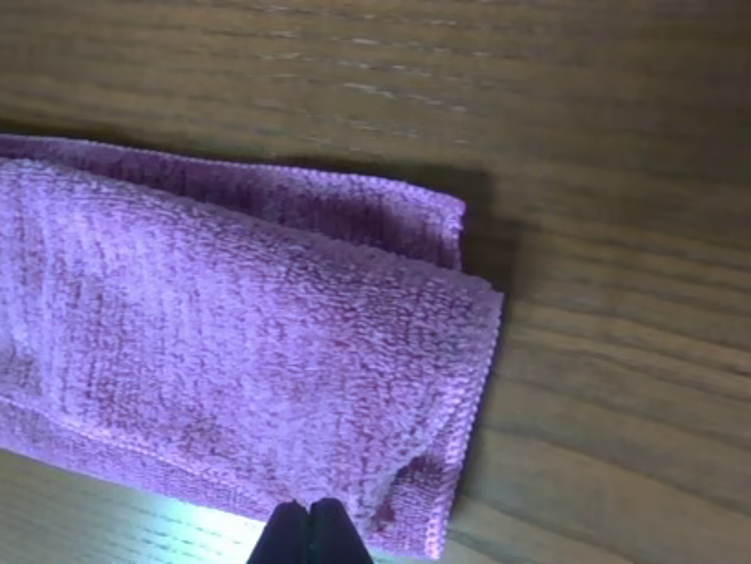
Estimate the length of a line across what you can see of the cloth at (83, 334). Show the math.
Real size: about 10.9 cm
Endpoints: (51, 464), (130, 148)
Apparent size = sqrt((130 - 51)^2 + (464 - 148)^2) = 326 px
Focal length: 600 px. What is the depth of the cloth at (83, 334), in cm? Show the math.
Depth = focal length * real size / apparent size = 600 * 10.9 / 326 = 20.1 cm
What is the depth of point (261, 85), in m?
0.18
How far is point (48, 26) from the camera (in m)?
0.20
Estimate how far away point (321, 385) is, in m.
0.16
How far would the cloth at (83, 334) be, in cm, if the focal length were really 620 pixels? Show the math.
Depth = focal length * real size / apparent size = 620 * 10.9 / 326 = 20.7 cm
